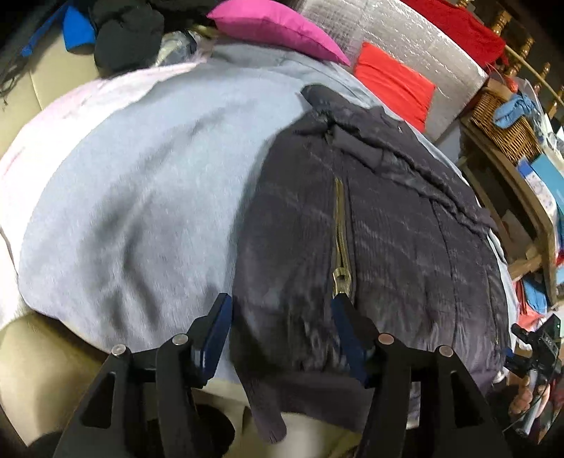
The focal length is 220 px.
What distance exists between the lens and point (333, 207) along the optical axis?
0.568 ft

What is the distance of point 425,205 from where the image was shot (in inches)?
10.12

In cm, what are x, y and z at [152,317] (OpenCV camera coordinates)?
(-8.5, 5.0, 11.9)

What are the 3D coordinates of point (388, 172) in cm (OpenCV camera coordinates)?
(15.0, -9.5, 26.2)

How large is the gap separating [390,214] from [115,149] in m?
0.294

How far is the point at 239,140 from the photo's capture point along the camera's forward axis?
21.4cm

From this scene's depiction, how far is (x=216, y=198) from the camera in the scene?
170mm

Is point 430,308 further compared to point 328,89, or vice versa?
point 328,89

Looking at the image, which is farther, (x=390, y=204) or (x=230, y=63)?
(x=230, y=63)

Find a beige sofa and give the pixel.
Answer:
[53, 352]

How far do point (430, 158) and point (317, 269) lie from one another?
1.091 ft

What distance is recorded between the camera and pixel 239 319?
0.116 metres

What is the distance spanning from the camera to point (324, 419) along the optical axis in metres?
0.101

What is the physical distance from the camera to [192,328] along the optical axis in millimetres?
81

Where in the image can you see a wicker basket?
(512, 139)

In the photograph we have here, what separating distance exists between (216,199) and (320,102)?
0.259 m

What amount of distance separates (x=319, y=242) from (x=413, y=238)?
0.395ft

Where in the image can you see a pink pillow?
(275, 25)

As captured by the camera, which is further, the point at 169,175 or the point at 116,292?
the point at 169,175

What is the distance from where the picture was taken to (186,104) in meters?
0.230

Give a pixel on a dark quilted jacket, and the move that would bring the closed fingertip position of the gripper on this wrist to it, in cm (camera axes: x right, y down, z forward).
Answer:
(387, 229), offset (10.1, -4.6, 5.6)

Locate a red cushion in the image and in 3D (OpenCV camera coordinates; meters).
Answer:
(394, 84), at (0.491, -0.679, 0.650)

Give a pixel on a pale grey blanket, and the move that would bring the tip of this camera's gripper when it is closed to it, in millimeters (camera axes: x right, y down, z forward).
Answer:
[140,175], offset (-123, -92, 24)
